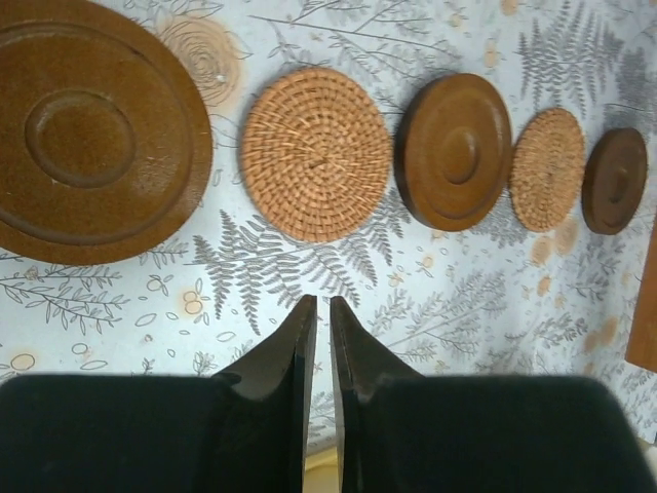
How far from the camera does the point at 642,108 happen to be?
0.418 m

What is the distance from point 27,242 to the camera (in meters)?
0.164

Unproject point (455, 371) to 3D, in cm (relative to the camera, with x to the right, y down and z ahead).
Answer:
(10.7, 10.3, 34.5)

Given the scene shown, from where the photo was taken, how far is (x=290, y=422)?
73mm

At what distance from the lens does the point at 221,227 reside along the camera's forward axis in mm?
215

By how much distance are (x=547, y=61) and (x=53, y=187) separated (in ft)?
1.181

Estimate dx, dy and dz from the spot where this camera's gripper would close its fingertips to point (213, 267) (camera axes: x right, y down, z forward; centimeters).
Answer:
(-6.1, -1.0, 6.8)

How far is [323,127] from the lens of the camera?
0.227 metres

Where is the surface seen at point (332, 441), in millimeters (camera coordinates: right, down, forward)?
(1, 136, 287)

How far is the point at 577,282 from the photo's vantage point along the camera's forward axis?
0.422m

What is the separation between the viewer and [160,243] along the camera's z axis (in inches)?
7.92

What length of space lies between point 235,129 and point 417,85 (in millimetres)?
128

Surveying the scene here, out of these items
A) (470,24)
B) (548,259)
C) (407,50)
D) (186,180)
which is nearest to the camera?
(186,180)

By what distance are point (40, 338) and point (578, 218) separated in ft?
1.460

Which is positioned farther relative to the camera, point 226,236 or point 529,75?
point 529,75

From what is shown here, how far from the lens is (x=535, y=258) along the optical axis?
0.372 m

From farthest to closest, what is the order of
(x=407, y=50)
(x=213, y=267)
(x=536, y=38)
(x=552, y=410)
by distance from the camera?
(x=536, y=38) > (x=407, y=50) > (x=213, y=267) > (x=552, y=410)

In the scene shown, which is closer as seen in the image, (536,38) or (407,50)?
(407,50)

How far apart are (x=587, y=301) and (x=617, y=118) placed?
0.639ft

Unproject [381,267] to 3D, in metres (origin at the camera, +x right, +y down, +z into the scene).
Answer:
(0.035, 0.011, 0.278)

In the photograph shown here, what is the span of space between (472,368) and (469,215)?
146 millimetres

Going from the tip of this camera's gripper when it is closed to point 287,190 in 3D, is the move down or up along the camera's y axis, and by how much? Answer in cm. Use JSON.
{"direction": "up", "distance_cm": 5.3}

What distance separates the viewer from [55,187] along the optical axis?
16.7 cm

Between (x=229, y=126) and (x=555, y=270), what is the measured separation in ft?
1.133

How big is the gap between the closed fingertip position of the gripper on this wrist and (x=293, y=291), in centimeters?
9.9

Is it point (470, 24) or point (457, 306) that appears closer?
point (470, 24)

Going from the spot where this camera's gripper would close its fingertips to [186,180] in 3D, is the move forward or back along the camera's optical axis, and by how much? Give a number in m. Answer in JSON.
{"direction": "forward", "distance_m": 0.042}
